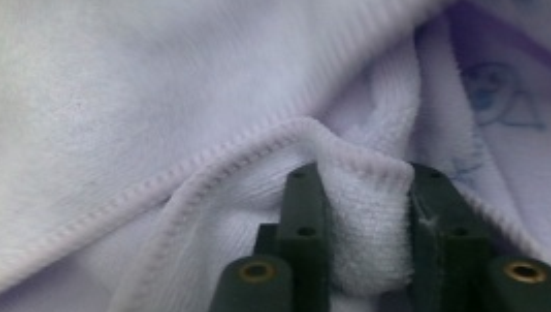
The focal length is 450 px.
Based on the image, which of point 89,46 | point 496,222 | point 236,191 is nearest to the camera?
point 496,222

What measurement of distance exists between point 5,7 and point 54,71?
0.05 metres

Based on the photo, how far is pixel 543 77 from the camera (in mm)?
117

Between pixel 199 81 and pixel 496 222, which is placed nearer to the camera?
pixel 496 222

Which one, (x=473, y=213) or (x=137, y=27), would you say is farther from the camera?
(x=137, y=27)

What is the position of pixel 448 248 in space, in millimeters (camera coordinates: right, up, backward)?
(29, -15, -71)

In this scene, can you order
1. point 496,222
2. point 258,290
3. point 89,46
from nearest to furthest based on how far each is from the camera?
point 258,290
point 496,222
point 89,46

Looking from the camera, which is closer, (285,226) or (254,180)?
(285,226)

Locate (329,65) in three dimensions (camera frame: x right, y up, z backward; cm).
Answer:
(1.4, 2.4, -11.9)

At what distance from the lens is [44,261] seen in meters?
0.12

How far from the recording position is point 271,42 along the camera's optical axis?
15.0 centimetres

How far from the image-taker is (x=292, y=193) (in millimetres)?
93

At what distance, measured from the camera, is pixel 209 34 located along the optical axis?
167 mm

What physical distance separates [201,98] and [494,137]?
0.301ft

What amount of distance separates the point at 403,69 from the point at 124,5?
0.378 feet

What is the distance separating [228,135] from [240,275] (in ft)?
0.23

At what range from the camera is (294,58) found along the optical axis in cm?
13.6

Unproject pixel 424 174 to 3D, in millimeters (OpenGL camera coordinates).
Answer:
(33, -4, -96)

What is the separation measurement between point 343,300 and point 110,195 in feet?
0.24

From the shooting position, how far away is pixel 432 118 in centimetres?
12.5

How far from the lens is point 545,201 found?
107mm

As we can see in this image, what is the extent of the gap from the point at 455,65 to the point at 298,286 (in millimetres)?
81

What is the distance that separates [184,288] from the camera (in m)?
0.10
